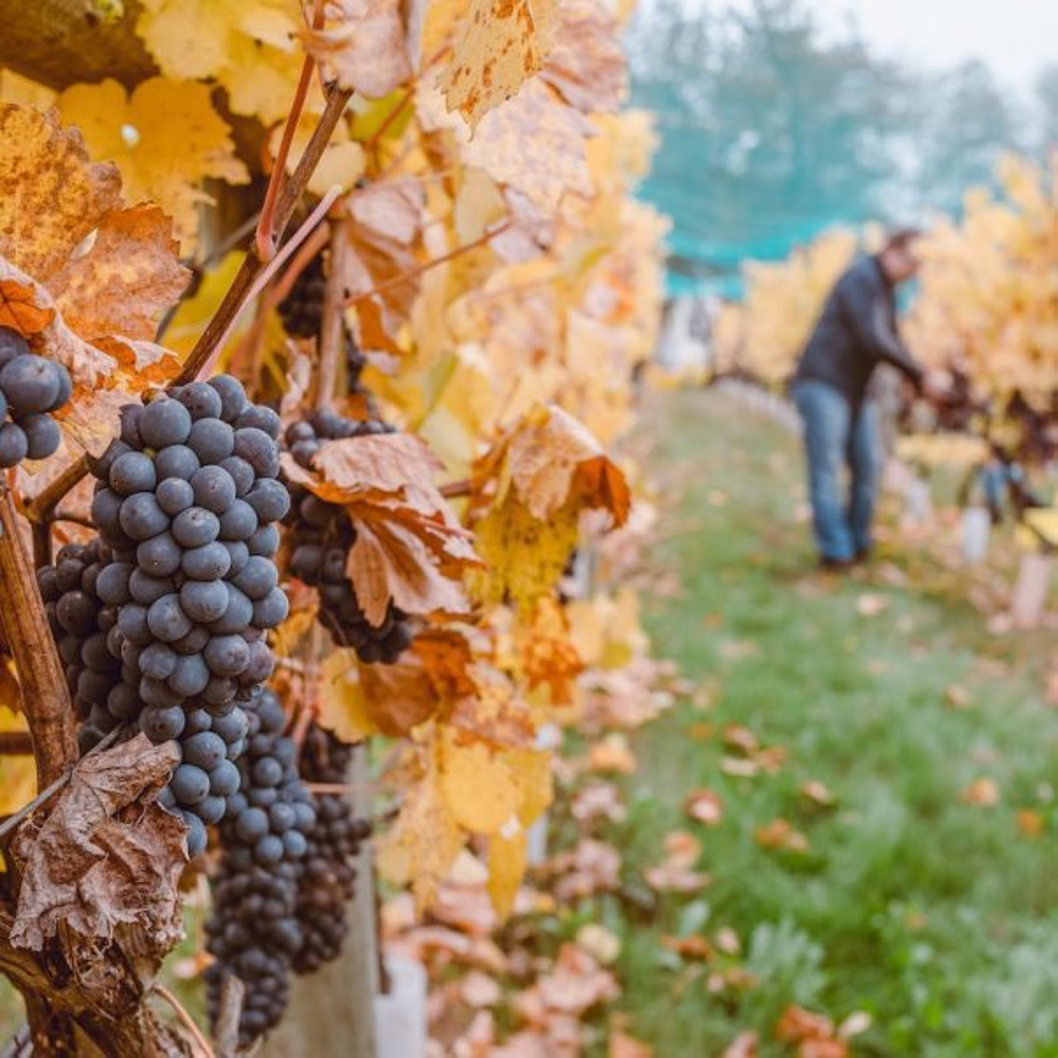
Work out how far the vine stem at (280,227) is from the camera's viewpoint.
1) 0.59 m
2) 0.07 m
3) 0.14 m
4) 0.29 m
1)
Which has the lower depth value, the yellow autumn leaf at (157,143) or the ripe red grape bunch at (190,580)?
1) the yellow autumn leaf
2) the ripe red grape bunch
2)
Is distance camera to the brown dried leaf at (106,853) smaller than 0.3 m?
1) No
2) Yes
1)
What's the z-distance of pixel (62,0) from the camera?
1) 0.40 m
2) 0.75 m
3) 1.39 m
2)
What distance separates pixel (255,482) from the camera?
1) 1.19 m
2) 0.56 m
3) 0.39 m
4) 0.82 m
2)
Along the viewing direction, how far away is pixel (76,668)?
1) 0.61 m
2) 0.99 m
1)
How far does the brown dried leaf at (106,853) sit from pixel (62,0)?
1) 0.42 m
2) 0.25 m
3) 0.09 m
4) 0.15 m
1)
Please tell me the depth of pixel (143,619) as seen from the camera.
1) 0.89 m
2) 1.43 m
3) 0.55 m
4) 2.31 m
3)
